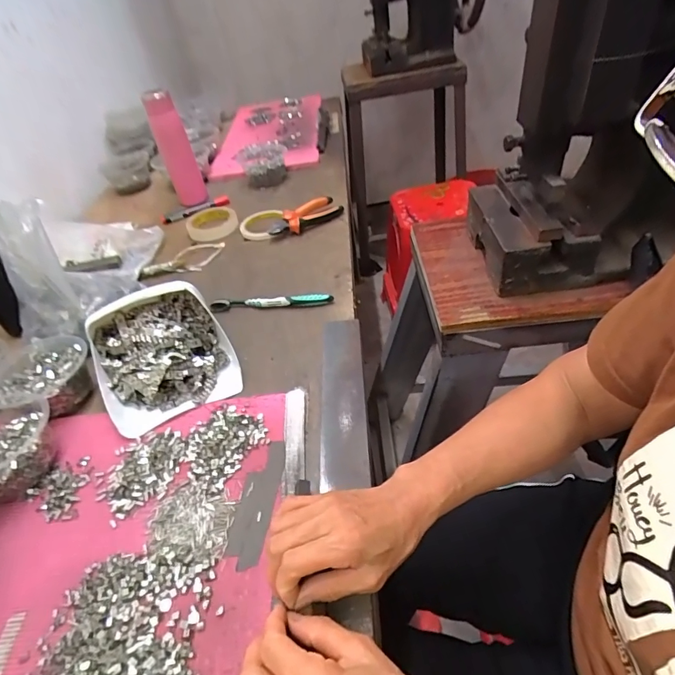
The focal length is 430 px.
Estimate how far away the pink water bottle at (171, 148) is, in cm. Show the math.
Edge pixels: (152, 90), (195, 205)
Actual span across the line of sight ≈ 25.6 cm
Span in the image = √((195 − 152)² + (205 − 90)²) = 123 px
Depth = focal length × actual span ÷ span in the image = 430 × 25.6 ÷ 123 = 89.5 cm
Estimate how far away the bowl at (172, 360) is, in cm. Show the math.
Edge pixels: (99, 388), (225, 332)
Actual span across the line of sight ≈ 16.9 cm
Span in the image = √((225 − 99)² + (388 − 332)²) = 138 px
Depth = focal length × actual span ÷ span in the image = 430 × 16.9 ÷ 138 = 52.7 cm
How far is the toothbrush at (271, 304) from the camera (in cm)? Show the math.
Edge pixels: (209, 306), (333, 299)
Actual span across the line of sight ≈ 18.2 cm
Span in the image = √((333 − 209)² + (306 − 299)²) = 124 px
Depth = focal length × actual span ÷ span in the image = 430 × 18.2 ÷ 124 = 63.1 cm
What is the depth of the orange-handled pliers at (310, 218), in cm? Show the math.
Edge pixels: (270, 234), (341, 205)
Actual span across the line of sight ≈ 14.1 cm
Span in the image = √((341 − 270)² + (234 − 205)²) = 77 px
Depth = focal length × actual span ÷ span in the image = 430 × 14.1 ÷ 77 = 78.7 cm
